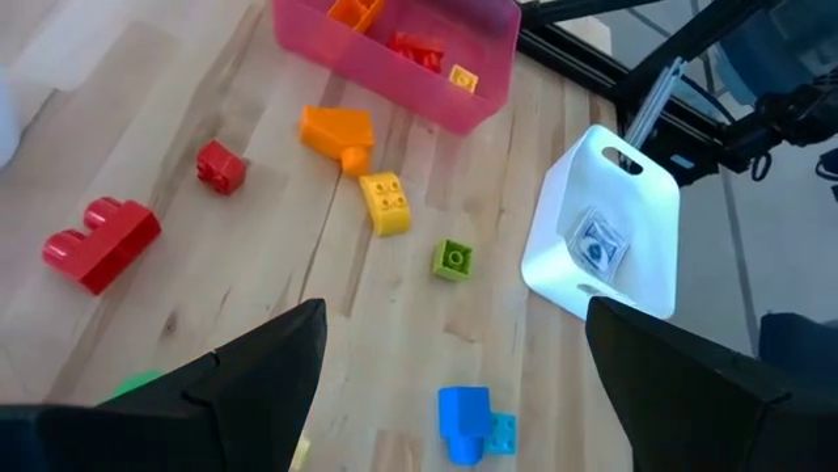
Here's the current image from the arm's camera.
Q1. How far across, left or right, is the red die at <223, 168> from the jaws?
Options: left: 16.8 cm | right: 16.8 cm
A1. left: 16.8 cm

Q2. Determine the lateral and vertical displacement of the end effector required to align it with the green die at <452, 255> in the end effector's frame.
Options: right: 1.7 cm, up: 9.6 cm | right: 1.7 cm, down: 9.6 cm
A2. right: 1.7 cm, down: 9.6 cm

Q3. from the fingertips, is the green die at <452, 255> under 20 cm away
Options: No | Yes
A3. No

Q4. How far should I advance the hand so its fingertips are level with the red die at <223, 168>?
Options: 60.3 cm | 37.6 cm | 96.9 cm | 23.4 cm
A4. 23.4 cm

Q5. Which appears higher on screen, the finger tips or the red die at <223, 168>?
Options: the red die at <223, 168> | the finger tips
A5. the red die at <223, 168>

